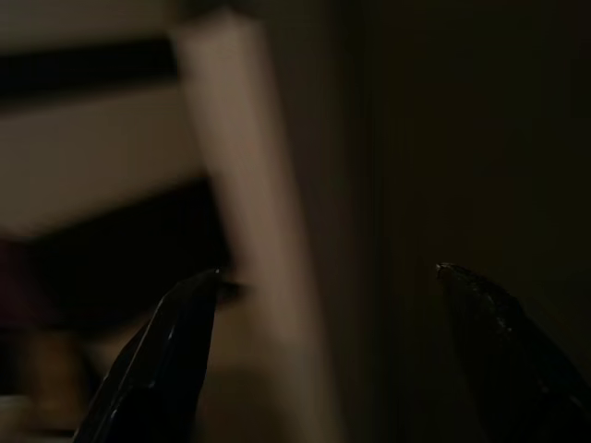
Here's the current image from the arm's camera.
Q: In this picture, how far from the camera is point (447,271) in millimeters? A rough figure will do. Don't use digits.
A: One hundred four millimetres
Q: Depth of point (125,360) from the viewer in millimeters? A rough figure will do. Don't use digits.
A: Seventy-two millimetres
Q: Estimate the camera's range to point (449,305). I need it in millimeters. A rough figure will do. Don't use digits.
A: One hundred three millimetres
Q: Depth of point (149,328) from the viewer in millimeters? A rough figure will do. Don't use digits.
A: Seventy-nine millimetres
Q: From the camera, how far is point (505,340) in millimeters? A rough figure will do. Don't use digits.
A: Seventy-seven millimetres
Q: Tell me the distance from the viewpoint to point (476,276). I need it in millimeters. A rough figure will do. Don't use digits.
A: Ninety-six millimetres
Q: How far back from the lens is point (96,422) in millimeters? A rough figure will do. Don't use digits.
A: Sixty-six millimetres
Q: From point (505,340), how far is point (447,271) in millimeters? A rough figure will do. Don't use digits.
A: Thirty millimetres
